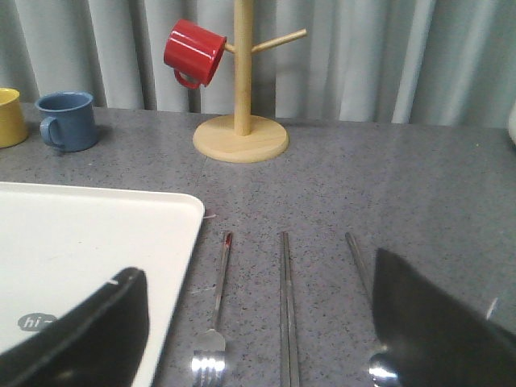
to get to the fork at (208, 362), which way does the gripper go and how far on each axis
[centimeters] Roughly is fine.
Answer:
left: 4 cm, down: 16 cm, forward: 14 cm
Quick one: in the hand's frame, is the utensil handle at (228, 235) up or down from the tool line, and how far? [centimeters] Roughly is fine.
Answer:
down: 13 cm
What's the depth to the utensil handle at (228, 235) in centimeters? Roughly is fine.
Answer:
43 cm
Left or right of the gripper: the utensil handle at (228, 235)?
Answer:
left
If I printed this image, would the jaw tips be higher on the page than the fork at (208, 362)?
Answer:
yes
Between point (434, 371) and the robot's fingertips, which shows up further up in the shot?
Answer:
the robot's fingertips
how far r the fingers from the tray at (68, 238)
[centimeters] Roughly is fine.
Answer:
36 cm
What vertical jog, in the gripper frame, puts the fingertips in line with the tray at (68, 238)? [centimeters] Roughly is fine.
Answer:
down: 13 cm
